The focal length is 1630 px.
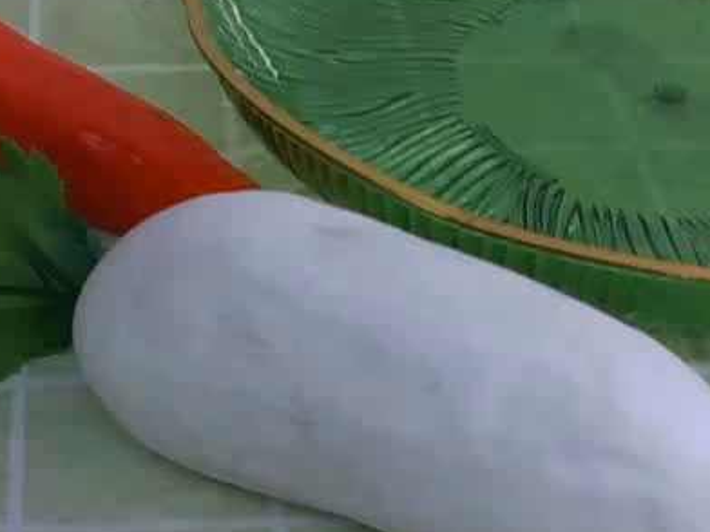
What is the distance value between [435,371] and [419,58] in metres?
0.18

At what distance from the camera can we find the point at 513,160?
1.285ft

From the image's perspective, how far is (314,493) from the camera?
0.912ft

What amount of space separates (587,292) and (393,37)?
0.448ft

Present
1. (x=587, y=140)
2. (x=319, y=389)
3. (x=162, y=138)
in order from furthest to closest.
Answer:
1. (x=587, y=140)
2. (x=162, y=138)
3. (x=319, y=389)

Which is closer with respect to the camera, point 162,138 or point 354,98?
point 162,138

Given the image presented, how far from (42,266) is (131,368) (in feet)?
0.15

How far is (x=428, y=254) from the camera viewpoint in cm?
28.0

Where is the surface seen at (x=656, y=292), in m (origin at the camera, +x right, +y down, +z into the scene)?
(0.055, 0.005, 0.307)

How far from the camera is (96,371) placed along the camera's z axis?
0.29m

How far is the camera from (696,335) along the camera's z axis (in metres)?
0.33

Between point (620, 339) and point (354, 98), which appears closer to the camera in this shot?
point (620, 339)

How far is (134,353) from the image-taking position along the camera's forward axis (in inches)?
10.95

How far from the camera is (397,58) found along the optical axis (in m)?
0.42

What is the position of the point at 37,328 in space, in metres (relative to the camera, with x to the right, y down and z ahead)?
(-0.062, 0.012, 0.316)

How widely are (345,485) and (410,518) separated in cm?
1.2

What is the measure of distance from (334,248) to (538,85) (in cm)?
15.7

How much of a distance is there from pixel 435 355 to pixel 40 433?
0.280 ft

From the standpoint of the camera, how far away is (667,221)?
37.8 cm

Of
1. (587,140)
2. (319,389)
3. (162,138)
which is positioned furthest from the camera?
(587,140)

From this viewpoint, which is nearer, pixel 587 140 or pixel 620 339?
pixel 620 339

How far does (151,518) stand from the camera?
289mm

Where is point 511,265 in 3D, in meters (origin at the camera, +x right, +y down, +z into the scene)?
(0.029, 0.000, 0.314)
